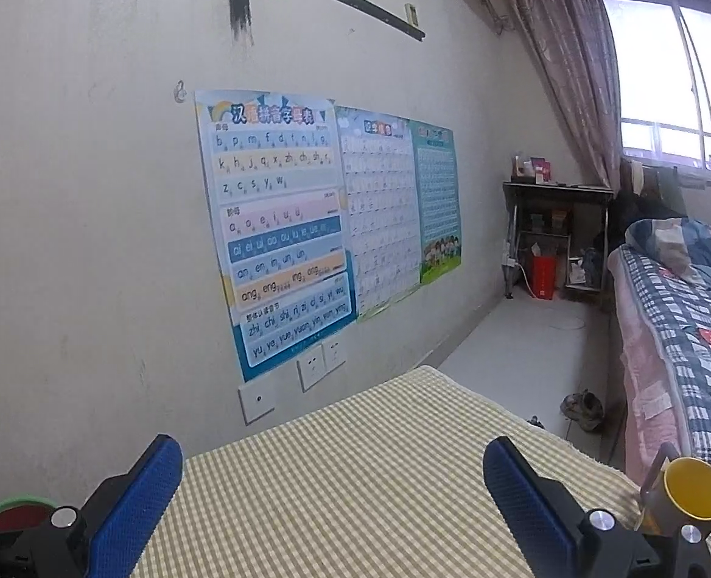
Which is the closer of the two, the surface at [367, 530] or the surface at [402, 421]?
The surface at [367, 530]

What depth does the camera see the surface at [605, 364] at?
Approx. 1.416 m

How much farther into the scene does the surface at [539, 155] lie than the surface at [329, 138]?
Approx. 1.430 m

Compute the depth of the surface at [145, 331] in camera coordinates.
Approx. 0.556 m

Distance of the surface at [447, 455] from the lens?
Approx. 0.413 m

